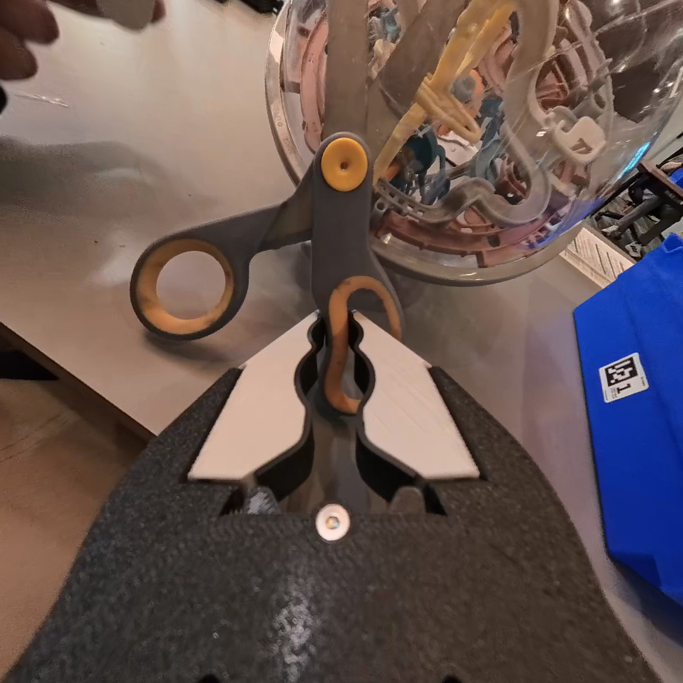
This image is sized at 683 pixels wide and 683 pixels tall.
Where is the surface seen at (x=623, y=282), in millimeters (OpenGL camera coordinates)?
(286, 60, -291)

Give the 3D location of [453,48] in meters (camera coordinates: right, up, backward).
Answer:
(0.036, 0.094, -0.092)

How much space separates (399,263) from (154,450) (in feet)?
0.407

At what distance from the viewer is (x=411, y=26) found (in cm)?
9.1

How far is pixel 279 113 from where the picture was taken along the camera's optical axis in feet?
0.476

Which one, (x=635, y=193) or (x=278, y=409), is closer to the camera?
(x=278, y=409)

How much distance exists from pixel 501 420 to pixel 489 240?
0.129m

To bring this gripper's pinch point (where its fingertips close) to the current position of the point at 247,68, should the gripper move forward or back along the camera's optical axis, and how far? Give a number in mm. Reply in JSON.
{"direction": "forward", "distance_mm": 175}

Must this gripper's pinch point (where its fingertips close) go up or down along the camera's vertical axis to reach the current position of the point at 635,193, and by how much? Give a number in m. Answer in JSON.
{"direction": "up", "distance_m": 1.805}

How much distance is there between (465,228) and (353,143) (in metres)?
0.063

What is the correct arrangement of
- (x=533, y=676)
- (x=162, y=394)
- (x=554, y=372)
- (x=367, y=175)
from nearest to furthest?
(x=533, y=676) → (x=367, y=175) → (x=162, y=394) → (x=554, y=372)

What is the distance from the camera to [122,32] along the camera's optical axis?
26.2cm

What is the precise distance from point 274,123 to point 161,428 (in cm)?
15.5

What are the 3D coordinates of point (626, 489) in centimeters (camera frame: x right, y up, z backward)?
(18.2, -9.5, -18.3)

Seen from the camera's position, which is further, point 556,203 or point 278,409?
point 556,203

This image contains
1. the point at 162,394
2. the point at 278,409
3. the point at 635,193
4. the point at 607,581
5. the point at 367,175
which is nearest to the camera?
the point at 278,409

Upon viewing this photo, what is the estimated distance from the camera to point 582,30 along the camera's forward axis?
0.311 ft

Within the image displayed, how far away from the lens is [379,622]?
41 mm

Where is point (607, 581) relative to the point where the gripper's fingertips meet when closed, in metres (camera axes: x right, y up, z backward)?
(0.153, -0.153, -0.012)

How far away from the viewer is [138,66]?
244 mm

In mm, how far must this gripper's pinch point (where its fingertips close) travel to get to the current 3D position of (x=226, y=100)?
270

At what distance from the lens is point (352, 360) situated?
0.174m

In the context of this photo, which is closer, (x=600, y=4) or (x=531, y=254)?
(x=600, y=4)

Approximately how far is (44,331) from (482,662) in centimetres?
17.0

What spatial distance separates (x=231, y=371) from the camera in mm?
94

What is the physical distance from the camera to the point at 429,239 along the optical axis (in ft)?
0.439

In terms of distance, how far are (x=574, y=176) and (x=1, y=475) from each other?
0.253 meters
